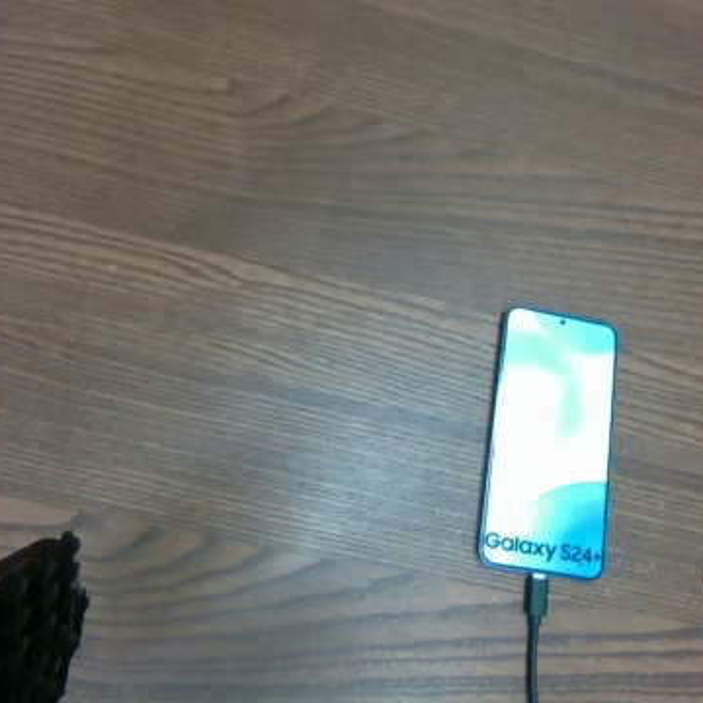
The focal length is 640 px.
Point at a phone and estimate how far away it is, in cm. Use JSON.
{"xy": [549, 452], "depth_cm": 38.1}
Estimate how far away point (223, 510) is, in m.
0.351
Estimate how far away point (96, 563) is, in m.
0.334
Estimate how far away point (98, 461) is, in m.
0.347
